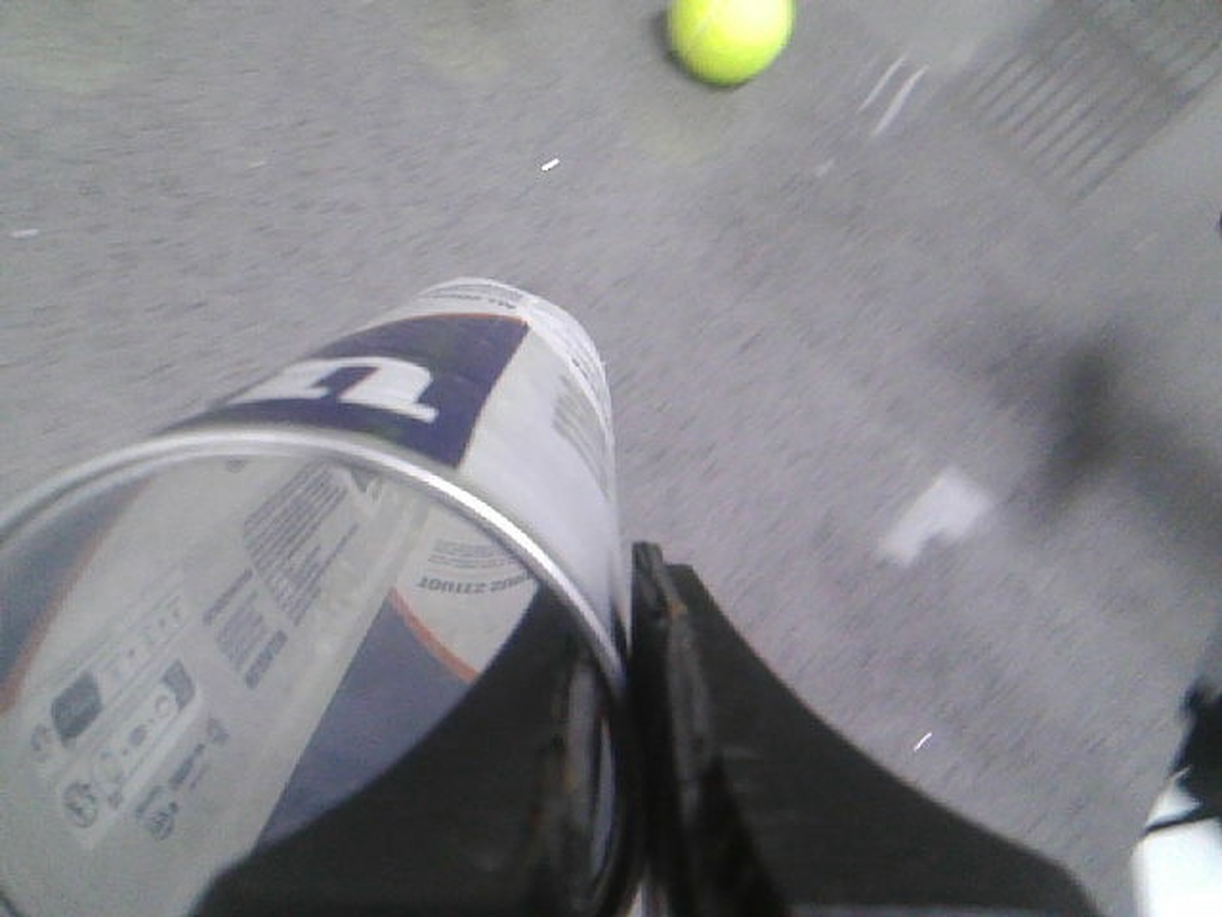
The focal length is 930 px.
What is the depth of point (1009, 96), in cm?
66.2
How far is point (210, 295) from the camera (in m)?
0.347
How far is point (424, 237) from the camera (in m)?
0.399
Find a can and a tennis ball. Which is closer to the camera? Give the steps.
Can: at (312, 625), depth ≈ 16.3 cm
Tennis ball: at (722, 39), depth ≈ 51.4 cm
Compare the depths: 16.3 < 51.4
Closer: can
